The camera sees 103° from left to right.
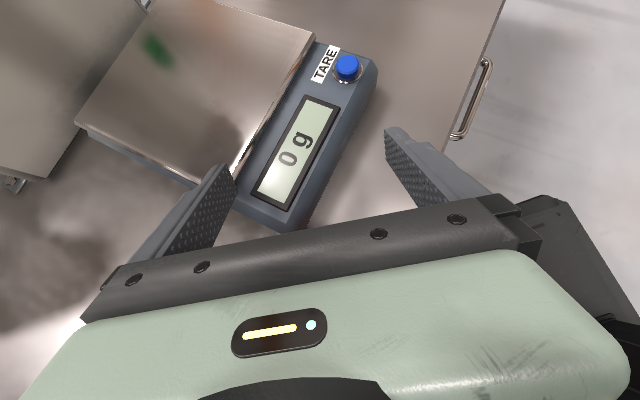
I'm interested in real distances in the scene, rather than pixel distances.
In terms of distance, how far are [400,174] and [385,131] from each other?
0.118ft

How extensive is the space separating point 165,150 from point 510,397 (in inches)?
11.12

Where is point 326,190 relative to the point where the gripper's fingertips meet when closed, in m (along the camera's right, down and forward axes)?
(0.016, 0.017, 0.092)

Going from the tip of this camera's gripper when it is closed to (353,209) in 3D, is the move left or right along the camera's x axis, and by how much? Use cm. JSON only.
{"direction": "right", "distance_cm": 4.4}

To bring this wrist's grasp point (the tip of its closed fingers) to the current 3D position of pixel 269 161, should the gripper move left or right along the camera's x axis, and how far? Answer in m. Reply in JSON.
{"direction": "left", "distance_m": 0.038}

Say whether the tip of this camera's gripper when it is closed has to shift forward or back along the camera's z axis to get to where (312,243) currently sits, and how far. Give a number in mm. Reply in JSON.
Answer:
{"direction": "back", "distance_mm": 112}

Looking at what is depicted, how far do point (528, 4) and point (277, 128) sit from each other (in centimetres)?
172.4

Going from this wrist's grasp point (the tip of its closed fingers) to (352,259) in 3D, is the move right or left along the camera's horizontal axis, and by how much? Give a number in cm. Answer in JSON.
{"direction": "right", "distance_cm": 1.7}

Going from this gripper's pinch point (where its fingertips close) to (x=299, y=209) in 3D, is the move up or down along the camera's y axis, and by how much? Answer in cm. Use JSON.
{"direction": "down", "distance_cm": 3.6}

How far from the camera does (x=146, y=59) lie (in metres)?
0.274

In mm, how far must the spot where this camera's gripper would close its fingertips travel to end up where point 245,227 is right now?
130

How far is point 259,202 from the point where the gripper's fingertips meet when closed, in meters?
0.074

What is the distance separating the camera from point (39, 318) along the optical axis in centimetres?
28.0

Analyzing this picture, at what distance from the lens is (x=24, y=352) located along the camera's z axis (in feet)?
0.897

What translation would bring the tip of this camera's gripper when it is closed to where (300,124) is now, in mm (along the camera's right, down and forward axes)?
(-9, -44, 59)

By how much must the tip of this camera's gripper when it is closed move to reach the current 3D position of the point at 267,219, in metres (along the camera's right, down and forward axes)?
(-0.038, 0.045, 0.049)

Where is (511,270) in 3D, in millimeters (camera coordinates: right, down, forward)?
(38, 14, 51)

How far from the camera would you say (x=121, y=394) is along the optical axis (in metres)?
0.046

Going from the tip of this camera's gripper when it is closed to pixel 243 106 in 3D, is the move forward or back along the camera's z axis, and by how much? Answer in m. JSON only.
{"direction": "forward", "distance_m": 0.063}

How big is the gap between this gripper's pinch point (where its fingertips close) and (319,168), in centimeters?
5.5
